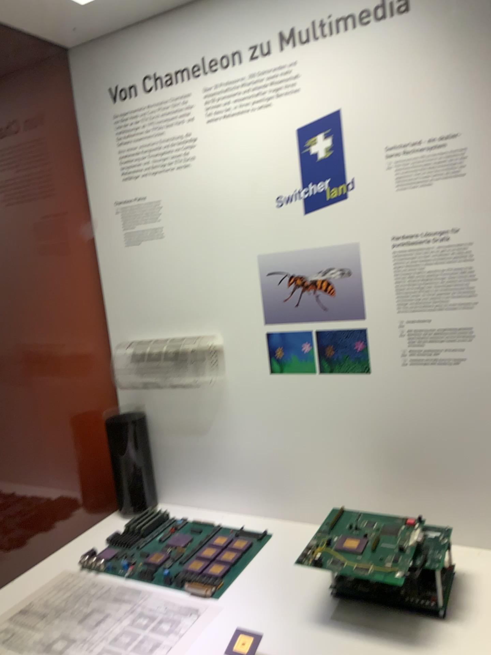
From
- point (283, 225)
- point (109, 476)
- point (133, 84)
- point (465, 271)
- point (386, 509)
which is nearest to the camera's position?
point (465, 271)

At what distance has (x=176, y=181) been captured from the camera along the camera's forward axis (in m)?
1.05

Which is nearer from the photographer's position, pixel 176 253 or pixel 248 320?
pixel 248 320

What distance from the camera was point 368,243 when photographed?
625 millimetres

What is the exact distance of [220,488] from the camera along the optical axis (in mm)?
1194

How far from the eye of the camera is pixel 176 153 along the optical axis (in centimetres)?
111

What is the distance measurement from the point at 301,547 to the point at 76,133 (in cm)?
105

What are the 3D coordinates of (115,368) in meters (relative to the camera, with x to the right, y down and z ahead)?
(-0.32, 0.12, 1.34)

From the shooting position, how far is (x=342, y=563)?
86 cm

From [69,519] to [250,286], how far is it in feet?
3.26

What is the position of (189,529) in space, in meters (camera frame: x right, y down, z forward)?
(-0.12, 0.44, 1.15)

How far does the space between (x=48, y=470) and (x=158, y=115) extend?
1.02 metres

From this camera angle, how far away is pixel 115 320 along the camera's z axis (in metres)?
1.30

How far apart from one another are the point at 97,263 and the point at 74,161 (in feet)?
0.84

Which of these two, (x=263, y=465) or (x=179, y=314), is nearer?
(x=263, y=465)

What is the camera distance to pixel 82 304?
1374 mm

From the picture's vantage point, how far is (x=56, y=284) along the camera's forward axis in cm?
141

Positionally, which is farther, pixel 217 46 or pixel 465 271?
pixel 217 46

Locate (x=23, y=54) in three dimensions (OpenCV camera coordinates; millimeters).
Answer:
(-533, -642, 1305)

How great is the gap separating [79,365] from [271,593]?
767 mm

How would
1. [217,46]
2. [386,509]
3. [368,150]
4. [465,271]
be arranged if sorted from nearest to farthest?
[465,271] < [368,150] < [386,509] < [217,46]

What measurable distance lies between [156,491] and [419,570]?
0.71m

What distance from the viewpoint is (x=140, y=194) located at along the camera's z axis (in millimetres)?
1191
